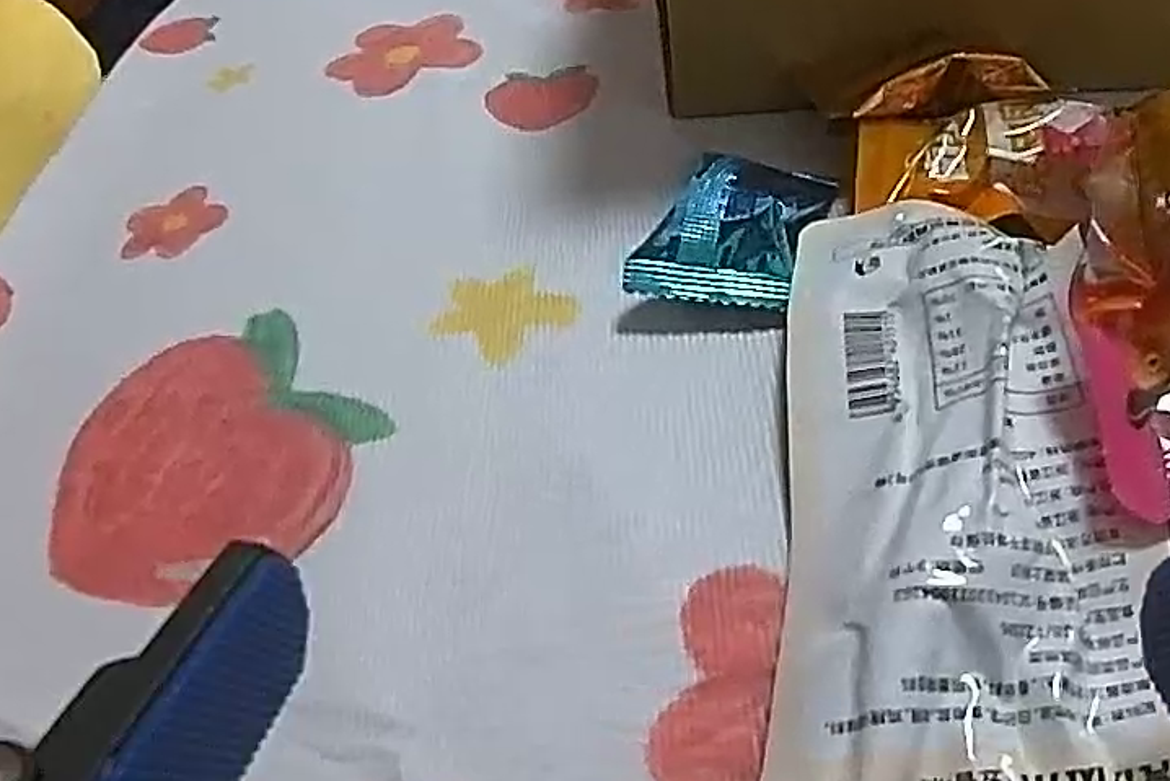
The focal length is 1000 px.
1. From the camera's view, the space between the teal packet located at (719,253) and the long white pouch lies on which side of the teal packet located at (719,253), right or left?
Right
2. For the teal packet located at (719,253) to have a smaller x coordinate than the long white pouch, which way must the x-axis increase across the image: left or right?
Right
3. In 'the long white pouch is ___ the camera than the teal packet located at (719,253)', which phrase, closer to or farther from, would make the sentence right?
Closer to
